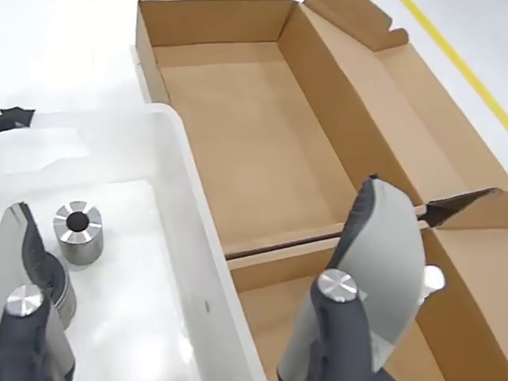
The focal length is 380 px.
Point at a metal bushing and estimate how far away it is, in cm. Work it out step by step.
Pixel: (77, 219)
Endpoints: (57, 237), (102, 228)
Apparent size = √((102 - 57)² + (237 - 228)²) = 46 px
Physical size ≈ 3.4 cm
Depth = focal length · physical size / apparent size = 380 · 3.4 / 46 = 28.1 cm
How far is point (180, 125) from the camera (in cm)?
30.5
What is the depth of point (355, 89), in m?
0.415
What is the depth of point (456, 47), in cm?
174.5
